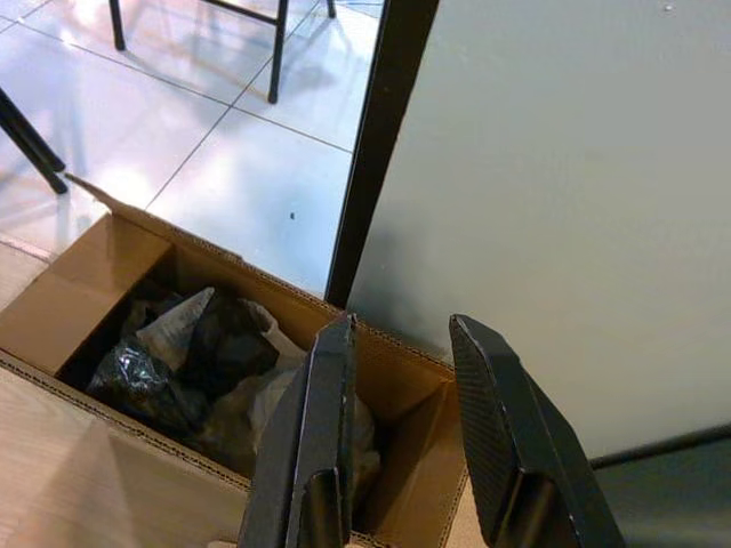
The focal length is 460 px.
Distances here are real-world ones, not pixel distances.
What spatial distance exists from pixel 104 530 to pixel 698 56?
798 mm

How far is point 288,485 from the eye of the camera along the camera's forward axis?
0.067 meters

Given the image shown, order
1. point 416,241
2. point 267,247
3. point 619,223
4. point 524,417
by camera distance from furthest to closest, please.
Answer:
point 267,247 → point 416,241 → point 619,223 → point 524,417

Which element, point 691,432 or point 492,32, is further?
point 691,432

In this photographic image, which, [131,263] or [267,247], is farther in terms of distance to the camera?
[267,247]

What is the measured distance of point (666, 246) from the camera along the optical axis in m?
0.292

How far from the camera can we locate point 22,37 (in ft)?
3.376

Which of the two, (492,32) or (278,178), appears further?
(278,178)

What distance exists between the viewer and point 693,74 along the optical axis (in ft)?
0.678

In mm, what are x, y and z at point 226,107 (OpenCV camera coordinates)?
(-310, -359, 1030)

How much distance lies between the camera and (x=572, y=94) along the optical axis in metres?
0.233

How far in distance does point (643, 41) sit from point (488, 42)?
0.218 ft

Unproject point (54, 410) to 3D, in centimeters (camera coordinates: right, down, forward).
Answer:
(-46.2, 20.9, 68.8)

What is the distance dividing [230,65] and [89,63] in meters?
0.300

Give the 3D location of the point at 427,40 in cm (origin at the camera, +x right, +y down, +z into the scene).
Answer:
(3.1, -11.6, 23.4)

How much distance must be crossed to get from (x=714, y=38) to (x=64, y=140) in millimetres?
1047

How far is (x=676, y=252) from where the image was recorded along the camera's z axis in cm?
29.4

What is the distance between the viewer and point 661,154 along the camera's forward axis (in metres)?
0.243

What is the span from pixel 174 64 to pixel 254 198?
16.63 inches

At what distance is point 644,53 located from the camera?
20.6 cm

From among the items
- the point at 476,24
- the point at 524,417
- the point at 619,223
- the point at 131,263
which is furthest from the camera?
the point at 131,263

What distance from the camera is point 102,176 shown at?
89.3 centimetres

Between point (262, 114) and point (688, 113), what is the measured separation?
3.086 ft
